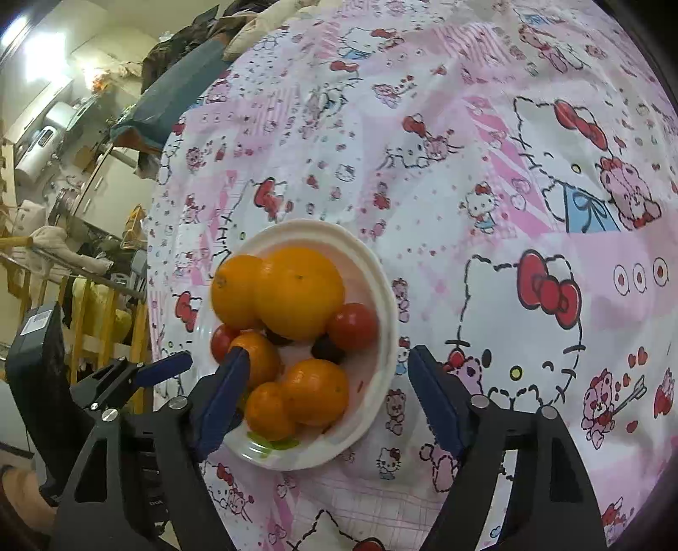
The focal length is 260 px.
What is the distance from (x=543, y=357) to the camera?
0.096 metres

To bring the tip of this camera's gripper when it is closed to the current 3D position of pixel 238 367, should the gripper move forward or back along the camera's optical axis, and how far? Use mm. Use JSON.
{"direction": "back", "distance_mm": 30}

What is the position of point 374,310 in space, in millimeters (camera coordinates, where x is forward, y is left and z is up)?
(164, -29, -18)

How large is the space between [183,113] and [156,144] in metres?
0.074

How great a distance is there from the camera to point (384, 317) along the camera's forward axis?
0.154m

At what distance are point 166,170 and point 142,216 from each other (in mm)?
1810

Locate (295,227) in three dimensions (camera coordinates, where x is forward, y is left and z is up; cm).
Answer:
(21.1, 2.7, 4.5)

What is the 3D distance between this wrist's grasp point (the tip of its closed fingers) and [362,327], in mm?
32

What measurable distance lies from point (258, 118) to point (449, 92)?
271 mm

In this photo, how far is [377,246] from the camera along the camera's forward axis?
7.26 inches

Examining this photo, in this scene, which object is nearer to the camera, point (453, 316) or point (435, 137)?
point (453, 316)

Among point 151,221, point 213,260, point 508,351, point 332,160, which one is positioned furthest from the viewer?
point 151,221

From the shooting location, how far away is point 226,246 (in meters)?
0.279

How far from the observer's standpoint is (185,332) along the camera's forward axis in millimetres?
255

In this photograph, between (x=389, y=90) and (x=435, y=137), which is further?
(x=389, y=90)

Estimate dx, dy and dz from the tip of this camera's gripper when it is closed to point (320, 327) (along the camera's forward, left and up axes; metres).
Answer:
(0.037, 0.006, 0.008)

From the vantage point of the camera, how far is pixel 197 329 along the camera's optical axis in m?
0.236

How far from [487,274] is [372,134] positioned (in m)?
0.168

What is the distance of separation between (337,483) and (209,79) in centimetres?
73.3

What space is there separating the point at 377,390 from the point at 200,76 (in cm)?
67.1

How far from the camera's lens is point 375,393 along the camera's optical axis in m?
0.138

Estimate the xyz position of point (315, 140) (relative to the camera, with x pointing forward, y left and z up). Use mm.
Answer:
(243, 13, 147)

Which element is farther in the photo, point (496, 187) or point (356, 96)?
point (356, 96)

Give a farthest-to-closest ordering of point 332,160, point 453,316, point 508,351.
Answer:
point 332,160 > point 453,316 > point 508,351

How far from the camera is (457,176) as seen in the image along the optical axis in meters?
0.161

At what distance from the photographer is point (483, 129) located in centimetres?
15.7

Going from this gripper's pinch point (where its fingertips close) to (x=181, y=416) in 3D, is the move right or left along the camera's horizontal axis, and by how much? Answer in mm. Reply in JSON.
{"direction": "left", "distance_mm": 47}
